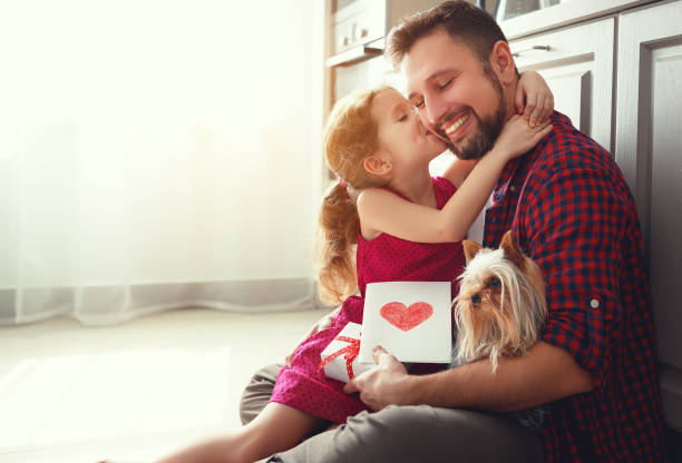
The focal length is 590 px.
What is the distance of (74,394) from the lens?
197 cm

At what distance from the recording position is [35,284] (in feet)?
8.75

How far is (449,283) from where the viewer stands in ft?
3.75

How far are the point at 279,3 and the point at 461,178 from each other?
1819 mm

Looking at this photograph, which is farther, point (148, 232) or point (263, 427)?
point (148, 232)

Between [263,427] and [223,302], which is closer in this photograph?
[263,427]

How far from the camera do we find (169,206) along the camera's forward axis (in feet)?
9.45

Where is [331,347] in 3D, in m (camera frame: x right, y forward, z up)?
(-0.02, 1.21, -0.24)

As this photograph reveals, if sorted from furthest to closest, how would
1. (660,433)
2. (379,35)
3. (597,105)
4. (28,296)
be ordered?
(28,296) → (379,35) → (597,105) → (660,433)

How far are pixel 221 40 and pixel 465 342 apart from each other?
91.5 inches

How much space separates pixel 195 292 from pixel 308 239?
0.63 m

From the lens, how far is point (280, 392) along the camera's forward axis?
4.06 ft

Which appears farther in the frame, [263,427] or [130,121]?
[130,121]

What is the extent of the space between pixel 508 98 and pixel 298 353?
2.37ft

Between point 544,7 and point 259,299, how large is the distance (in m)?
1.96

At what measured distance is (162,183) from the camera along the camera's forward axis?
285 cm

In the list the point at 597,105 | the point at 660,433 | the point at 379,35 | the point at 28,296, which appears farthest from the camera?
the point at 28,296

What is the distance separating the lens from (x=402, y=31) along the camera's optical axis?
1.33 m

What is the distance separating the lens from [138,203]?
2820mm

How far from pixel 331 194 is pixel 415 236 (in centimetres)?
31

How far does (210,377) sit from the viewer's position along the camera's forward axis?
2129 mm

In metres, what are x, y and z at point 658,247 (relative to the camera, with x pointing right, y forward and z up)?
(0.65, 1.21, -0.03)

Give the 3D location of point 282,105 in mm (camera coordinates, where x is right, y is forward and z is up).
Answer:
(-296, 3002, 641)
